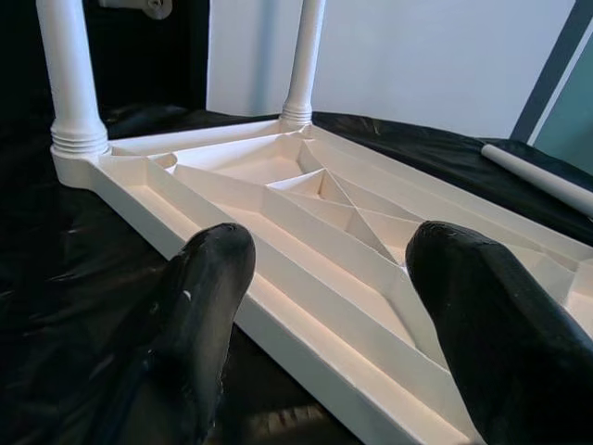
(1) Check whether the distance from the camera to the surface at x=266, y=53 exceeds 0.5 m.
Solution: Yes
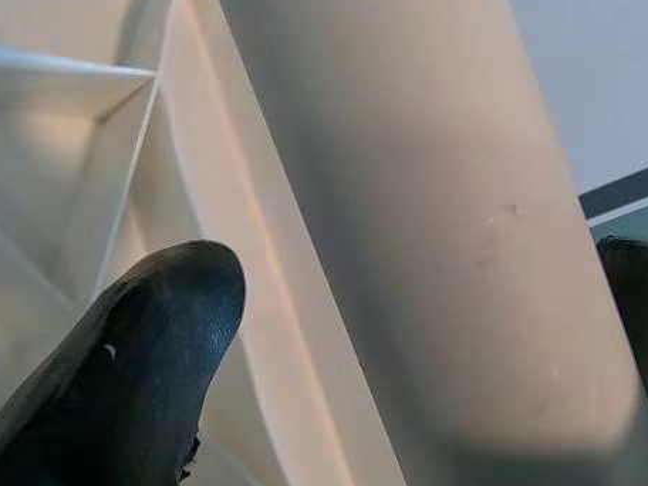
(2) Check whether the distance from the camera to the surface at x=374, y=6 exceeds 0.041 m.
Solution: Yes
